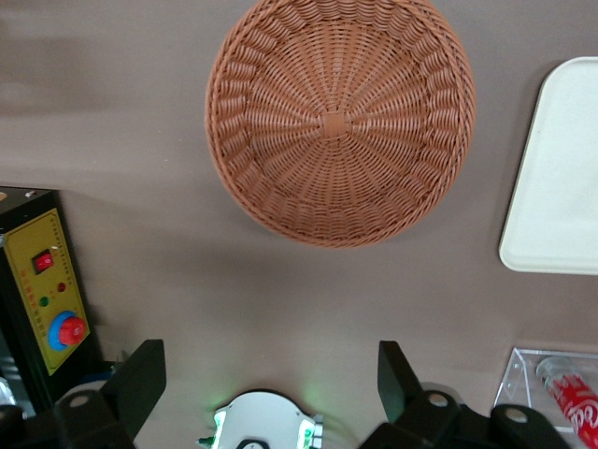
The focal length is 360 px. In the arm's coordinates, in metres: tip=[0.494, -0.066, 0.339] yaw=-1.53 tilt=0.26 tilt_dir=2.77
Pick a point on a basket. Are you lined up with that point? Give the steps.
Basket: at (341, 121)
Going straight down, the gripper lands at: (317, 170)
Offset right in the image ≈ 0.029 m
Offset up in the image ≈ 0.061 m
Image right, in the arm's axes = (cos(yaw), sin(yaw)) = (cos(-1.53), sin(-1.53)) = (0.041, -0.999)
Image up, in the arm's axes = (-sin(yaw), cos(yaw)) = (0.999, 0.041)
Move = offset right × image right + offset up × image up = 0.029 × (0.041, -0.999) + 0.061 × (0.999, 0.041) = (0.062, -0.026) m
Goal = tip + move = (0.494, -0.066) + (0.062, -0.026) = (0.556, -0.092) m
Length of the move = √(0.062² + (-0.026)²) = 0.067 m
Lined up (within 0.02 m)? 0.067 ≥ 0.02, so no
